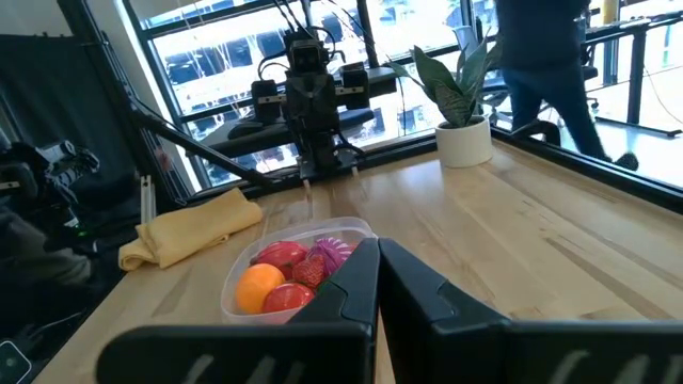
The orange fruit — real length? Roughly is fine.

54 millimeters, roughly.

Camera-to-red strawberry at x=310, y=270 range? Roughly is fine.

It's 360 millimeters away.

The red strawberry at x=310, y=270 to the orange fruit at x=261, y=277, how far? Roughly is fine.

About 51 millimeters.

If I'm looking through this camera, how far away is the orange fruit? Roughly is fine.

Roughly 361 millimeters from the viewpoint.

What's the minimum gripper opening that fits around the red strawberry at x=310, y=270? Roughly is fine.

Around 34 millimeters across.

